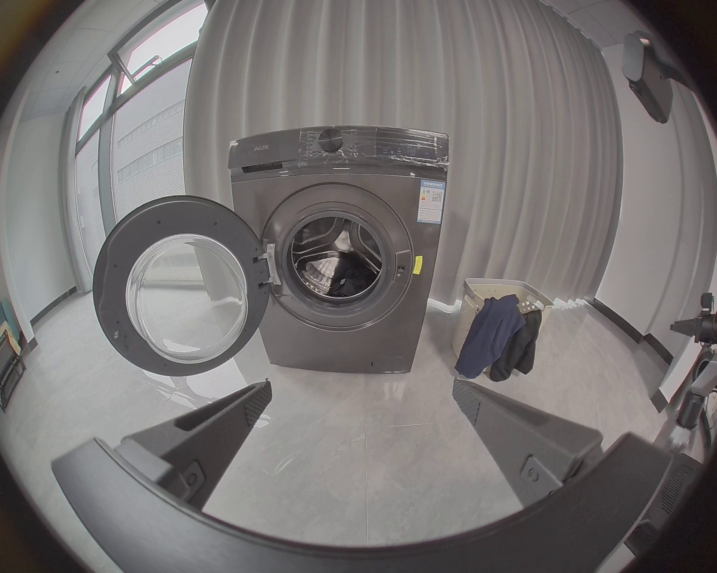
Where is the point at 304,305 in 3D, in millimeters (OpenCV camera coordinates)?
(-179, 65, 625)

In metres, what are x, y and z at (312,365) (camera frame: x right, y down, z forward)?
(-0.188, 0.326, 0.746)

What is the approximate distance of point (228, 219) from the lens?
0.40 metres

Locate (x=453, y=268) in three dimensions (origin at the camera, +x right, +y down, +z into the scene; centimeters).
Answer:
(60.0, -10.6, 114.1)

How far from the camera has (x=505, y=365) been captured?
654 millimetres

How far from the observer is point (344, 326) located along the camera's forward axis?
0.65 metres

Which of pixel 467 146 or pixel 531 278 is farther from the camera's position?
pixel 531 278

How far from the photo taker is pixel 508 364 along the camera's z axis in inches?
25.51

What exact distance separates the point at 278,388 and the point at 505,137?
5.543 feet

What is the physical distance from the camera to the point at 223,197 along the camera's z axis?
921mm

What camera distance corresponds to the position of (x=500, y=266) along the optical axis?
1135 mm

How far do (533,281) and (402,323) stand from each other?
4.372ft

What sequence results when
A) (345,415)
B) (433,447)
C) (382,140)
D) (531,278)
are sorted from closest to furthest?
(382,140) < (433,447) < (345,415) < (531,278)

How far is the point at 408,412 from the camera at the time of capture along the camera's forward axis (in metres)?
0.61

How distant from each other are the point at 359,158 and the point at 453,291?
1047 mm

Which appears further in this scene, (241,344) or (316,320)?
(316,320)

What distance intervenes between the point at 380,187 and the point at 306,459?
80.0cm

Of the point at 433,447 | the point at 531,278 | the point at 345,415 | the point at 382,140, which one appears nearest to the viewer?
the point at 382,140

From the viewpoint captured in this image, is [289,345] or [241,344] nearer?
[241,344]

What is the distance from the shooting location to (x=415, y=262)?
1.778 feet

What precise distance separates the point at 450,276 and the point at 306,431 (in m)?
1.13

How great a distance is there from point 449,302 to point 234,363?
129.2cm

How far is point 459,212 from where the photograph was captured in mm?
1011
